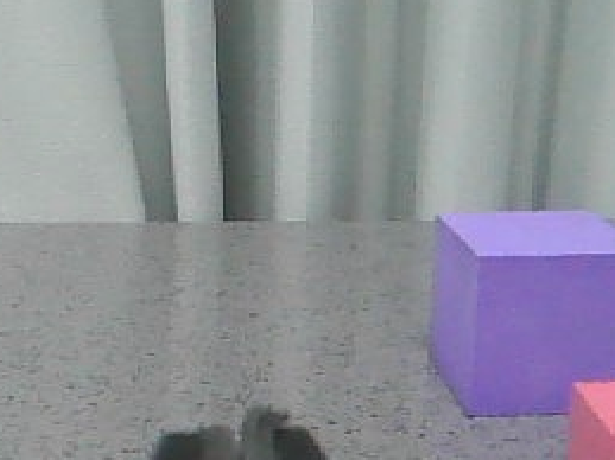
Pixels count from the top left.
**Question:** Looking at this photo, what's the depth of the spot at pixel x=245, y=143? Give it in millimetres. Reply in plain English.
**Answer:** The spot at pixel x=245, y=143 has a depth from the camera of 670 millimetres.

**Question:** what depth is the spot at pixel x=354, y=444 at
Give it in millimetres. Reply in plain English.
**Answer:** From the viewpoint of this photo, the spot at pixel x=354, y=444 is 390 millimetres away.

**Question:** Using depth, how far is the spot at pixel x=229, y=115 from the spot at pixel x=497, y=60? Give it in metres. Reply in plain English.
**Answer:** The segment joining the spot at pixel x=229, y=115 and the spot at pixel x=497, y=60 has a length of 0.15 metres.

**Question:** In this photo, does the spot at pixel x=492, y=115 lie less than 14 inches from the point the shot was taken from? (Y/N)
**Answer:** N

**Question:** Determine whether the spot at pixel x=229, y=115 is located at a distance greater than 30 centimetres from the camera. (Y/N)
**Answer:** Y

